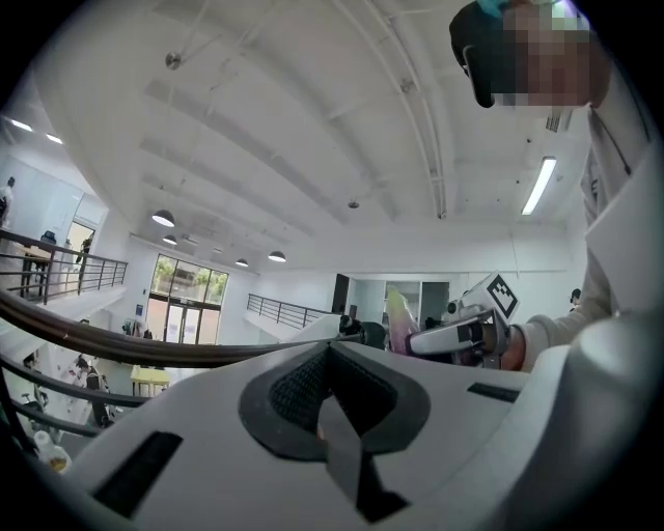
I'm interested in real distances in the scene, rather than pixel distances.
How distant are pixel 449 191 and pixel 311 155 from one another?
2295mm

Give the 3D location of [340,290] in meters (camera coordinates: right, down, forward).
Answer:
(0.450, 0.862, 4.461)

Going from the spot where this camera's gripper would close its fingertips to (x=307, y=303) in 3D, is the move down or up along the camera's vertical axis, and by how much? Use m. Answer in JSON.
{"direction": "down", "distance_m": 1.210}

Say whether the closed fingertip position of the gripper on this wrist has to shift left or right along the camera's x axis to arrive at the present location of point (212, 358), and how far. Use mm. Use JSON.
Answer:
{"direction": "left", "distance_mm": 382}

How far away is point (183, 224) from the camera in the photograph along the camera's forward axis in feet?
13.802

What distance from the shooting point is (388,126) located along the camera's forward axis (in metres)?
1.504

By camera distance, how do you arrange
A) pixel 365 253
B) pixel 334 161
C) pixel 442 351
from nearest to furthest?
pixel 442 351
pixel 334 161
pixel 365 253

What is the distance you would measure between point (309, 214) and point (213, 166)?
249.6cm

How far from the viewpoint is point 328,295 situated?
167.65 inches

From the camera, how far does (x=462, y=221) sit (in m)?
2.351

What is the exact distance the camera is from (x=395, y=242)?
3.194 meters

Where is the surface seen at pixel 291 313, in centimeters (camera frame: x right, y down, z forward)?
(-110.3, 169.4, 482.1)

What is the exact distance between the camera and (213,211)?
3797 mm

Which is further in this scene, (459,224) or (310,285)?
(310,285)

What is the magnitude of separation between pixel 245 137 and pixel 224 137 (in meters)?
0.342

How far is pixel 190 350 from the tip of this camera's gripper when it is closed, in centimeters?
55.1

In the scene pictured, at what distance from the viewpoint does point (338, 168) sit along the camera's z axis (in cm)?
246.9

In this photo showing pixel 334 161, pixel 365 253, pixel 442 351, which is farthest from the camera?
pixel 365 253

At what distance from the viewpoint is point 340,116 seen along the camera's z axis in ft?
5.044

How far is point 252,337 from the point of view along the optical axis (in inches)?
235.71

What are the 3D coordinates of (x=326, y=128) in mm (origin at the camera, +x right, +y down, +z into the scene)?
(14, -1688, 1619)

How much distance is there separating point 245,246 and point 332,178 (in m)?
4.686

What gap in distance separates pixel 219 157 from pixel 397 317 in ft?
12.036

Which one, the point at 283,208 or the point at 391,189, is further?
the point at 283,208

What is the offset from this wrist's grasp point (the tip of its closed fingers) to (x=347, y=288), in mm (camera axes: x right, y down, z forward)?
(654, 789, 4571)

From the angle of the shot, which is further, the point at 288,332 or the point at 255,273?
the point at 255,273

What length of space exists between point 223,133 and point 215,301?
6.043 m
